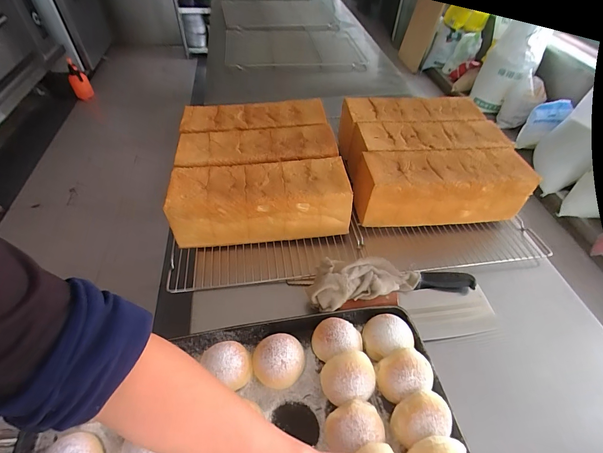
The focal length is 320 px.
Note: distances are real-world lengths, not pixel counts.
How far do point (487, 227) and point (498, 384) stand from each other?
0.36m

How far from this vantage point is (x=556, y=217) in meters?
2.03

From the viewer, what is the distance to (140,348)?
29.8 centimetres

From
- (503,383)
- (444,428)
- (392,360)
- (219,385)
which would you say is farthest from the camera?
(503,383)

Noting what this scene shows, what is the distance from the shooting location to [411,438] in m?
0.42

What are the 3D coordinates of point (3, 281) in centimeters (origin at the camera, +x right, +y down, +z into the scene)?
(-21.9, 4.0, 23.2)

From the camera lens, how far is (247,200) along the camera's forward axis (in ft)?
2.00

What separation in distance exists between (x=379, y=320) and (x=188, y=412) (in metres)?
0.35

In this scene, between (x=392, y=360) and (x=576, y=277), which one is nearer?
(x=392, y=360)

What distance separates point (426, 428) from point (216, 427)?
28.4cm

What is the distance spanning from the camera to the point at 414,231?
75.2cm

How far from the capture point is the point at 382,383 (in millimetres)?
480

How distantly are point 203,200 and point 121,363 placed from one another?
1.241 ft

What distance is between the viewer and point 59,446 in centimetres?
41.1

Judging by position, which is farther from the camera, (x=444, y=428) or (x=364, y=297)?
(x=364, y=297)

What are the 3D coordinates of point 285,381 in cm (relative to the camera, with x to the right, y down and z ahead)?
(-2.5, 23.7, 48.3)

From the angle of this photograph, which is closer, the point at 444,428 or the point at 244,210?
the point at 444,428

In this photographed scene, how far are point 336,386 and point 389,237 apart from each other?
39.8 centimetres

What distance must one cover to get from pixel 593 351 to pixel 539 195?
1.87 metres

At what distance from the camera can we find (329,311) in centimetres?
56.4

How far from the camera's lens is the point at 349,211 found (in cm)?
65.1

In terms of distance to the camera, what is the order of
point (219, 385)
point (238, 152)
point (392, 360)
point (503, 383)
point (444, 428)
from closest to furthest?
point (219, 385)
point (444, 428)
point (392, 360)
point (503, 383)
point (238, 152)

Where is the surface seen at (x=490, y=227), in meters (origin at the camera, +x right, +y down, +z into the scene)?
(0.455, 0.003, 0.764)
